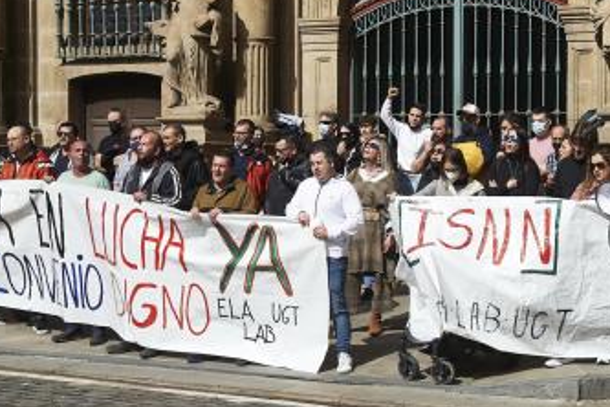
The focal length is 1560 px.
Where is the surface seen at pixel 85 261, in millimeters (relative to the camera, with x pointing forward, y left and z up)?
(13191, 1842, -483)

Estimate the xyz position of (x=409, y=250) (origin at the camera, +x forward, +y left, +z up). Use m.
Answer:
(11.63, -0.78, -0.35)

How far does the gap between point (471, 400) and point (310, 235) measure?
1.97m

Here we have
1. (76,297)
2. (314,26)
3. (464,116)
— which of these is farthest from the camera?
(314,26)

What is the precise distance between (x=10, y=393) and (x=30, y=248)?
268cm

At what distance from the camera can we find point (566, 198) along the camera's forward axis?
12.0 m

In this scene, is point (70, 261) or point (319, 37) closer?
point (70, 261)

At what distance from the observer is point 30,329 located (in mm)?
14191

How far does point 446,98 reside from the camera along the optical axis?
19.8 meters

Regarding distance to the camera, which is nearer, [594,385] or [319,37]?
[594,385]

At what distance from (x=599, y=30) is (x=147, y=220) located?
268 inches

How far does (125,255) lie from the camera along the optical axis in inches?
506

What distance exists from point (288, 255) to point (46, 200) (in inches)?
103

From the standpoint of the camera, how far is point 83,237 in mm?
13186

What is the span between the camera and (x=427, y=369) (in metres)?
11.7

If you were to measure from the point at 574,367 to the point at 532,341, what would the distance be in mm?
356

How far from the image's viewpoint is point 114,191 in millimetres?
13148

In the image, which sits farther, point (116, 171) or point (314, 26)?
point (314, 26)

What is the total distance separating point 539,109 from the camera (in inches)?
690

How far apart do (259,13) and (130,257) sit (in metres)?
8.08

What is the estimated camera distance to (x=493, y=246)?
11.4 m

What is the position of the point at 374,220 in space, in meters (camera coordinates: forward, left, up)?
(13.52, -0.60, -0.15)

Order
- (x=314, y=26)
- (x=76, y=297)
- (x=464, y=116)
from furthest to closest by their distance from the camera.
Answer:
(x=314, y=26), (x=464, y=116), (x=76, y=297)
